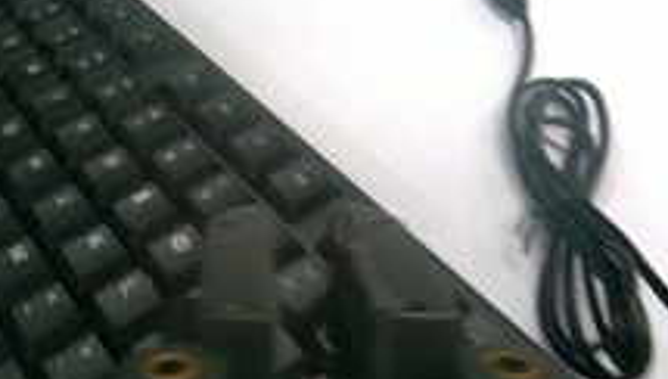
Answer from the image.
pixel <585, 206> distance from lens: 21.0cm
lens-to-pixel <85, 302> distance: 16.6cm
depth to pixel <29, 166>: 19.3cm
pixel <389, 69> behind pixel <464, 287> (depth): 9.3cm
depth reading for pixel <88, 48>: 23.3cm
pixel <228, 57> distance to camera: 26.9cm
